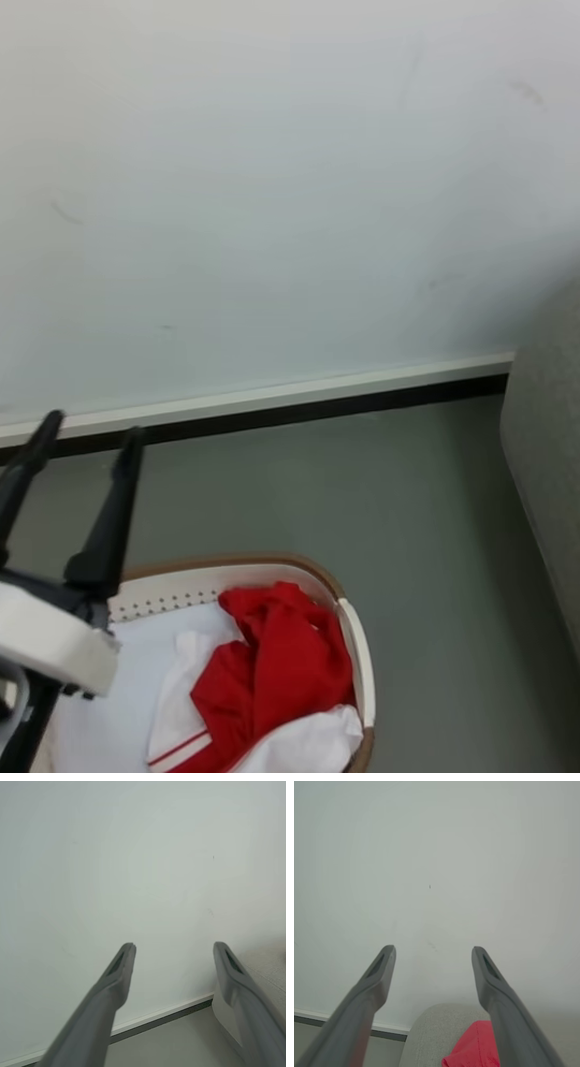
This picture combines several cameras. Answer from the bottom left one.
Camera distance of point (51, 870)?
A. 416 mm B. 274 mm C. 181 mm
A
How far back from the lens is point (107, 919)?
A. 495 mm B. 247 mm
A
Give the range difference of point (136, 990) relative to point (107, 915).
A. 254 mm B. 58 mm C. 121 mm
C
Tell me the distance from the viewpoint to point (257, 846).
A. 2718 mm B. 586 mm C. 272 mm D. 1262 mm
B
Can you tell how far point (219, 854) is from the camera?
A. 892 mm B. 547 mm C. 1456 mm
B
Depth reading at point (140, 1042)?
A. 650 mm B. 2963 mm C. 6326 mm D. 1388 mm
A
